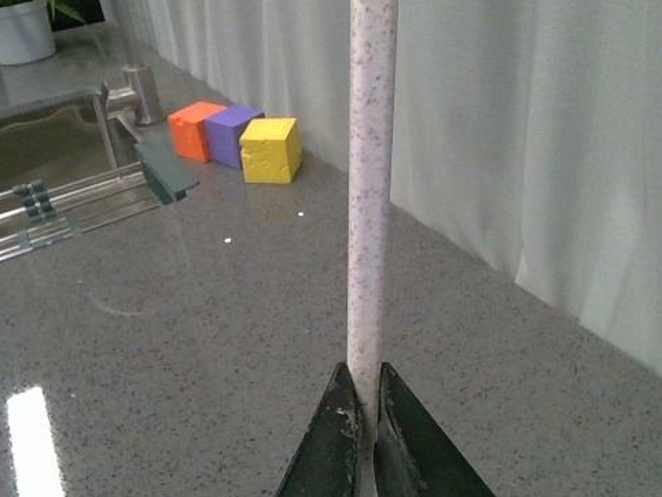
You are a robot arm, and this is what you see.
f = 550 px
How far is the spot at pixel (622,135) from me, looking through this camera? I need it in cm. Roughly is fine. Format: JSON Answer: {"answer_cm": 37}
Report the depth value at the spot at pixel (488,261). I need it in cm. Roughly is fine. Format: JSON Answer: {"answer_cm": 51}
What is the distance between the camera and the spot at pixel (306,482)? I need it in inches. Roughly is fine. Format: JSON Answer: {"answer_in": 3}
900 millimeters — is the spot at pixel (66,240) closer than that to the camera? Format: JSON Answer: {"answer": true}
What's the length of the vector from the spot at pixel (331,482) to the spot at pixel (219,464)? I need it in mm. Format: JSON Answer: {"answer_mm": 304}
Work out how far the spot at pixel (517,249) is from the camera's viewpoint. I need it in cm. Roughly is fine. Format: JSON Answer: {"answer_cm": 48}
